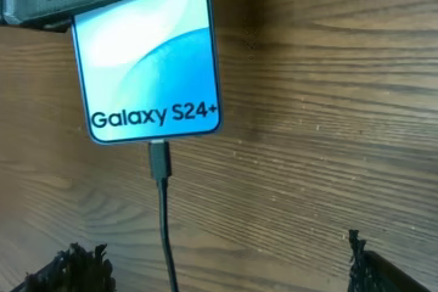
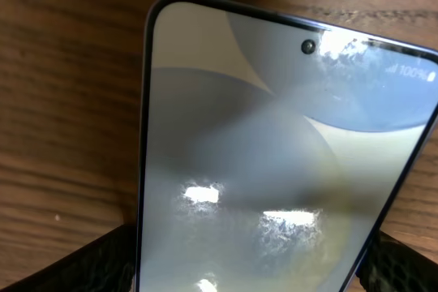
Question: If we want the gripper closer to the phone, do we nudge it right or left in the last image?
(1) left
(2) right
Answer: 2

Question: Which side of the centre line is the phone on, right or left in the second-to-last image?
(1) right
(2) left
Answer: 2

